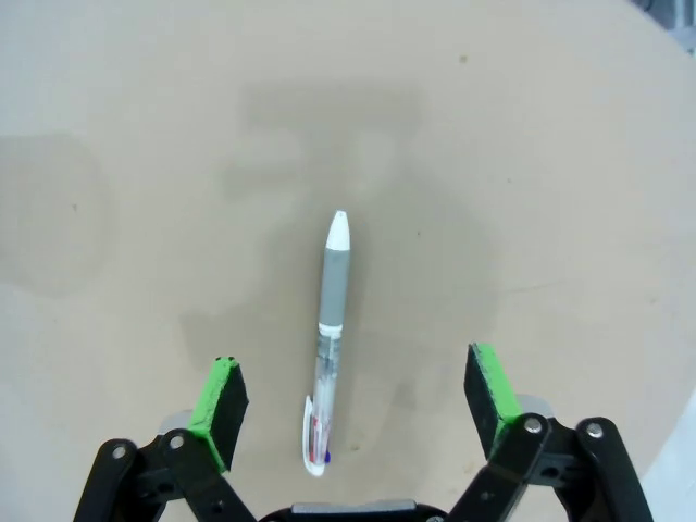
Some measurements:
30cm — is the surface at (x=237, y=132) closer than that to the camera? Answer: Yes.
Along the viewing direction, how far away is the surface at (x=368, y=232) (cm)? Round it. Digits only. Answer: 17
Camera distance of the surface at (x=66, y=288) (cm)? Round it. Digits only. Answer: 17
